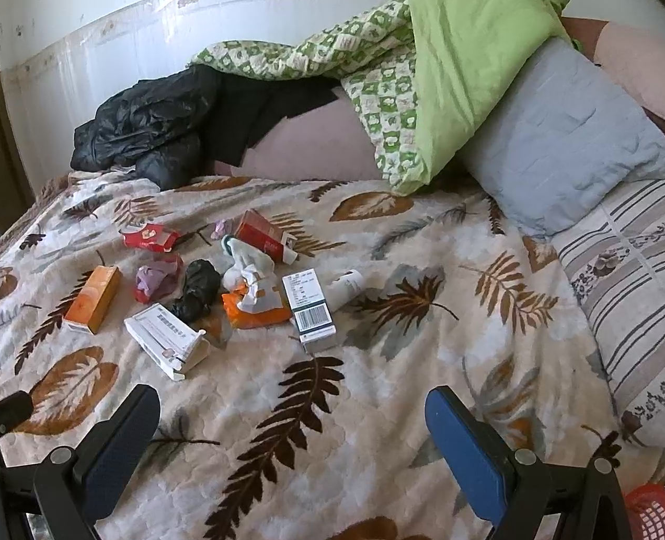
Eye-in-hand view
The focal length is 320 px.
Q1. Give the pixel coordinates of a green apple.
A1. not visible

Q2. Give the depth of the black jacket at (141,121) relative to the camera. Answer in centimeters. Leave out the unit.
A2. 60.1

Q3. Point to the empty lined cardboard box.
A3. not visible

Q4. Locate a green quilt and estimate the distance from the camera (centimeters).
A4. (465,53), 42.9 centimetres

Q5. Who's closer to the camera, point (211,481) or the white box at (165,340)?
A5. point (211,481)

